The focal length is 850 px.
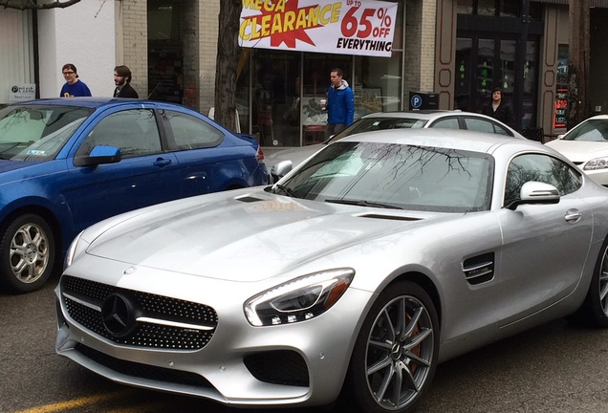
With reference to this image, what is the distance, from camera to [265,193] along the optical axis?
575 centimetres

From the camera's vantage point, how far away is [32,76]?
14.5 metres

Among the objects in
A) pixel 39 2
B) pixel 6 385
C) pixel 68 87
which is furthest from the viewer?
pixel 39 2

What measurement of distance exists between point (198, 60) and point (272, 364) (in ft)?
42.2

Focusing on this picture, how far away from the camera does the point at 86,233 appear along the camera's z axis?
505cm

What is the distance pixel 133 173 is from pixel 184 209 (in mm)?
2408

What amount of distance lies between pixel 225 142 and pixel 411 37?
12.4 m

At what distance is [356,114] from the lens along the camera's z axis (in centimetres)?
1973

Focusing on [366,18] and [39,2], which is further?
[366,18]

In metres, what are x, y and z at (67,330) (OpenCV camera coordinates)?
(-1.24, 0.65, 4.43)

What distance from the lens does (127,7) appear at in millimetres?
15047

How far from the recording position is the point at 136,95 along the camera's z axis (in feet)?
37.7

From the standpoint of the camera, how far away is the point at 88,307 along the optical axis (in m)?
4.26

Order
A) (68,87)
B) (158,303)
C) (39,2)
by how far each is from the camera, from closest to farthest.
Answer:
(158,303)
(68,87)
(39,2)

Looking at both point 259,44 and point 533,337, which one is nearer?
point 533,337

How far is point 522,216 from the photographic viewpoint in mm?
5133

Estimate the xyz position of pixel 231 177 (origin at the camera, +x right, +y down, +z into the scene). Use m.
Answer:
(-0.73, -0.29, 8.52)

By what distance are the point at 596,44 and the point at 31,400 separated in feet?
84.3

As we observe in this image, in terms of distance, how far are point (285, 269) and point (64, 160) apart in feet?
12.2

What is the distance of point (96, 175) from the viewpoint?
727 cm

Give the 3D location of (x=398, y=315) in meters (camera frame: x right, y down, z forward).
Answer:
(0.47, 0.55, 4.23)

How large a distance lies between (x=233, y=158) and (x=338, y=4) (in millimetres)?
10135

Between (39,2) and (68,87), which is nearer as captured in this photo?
(68,87)
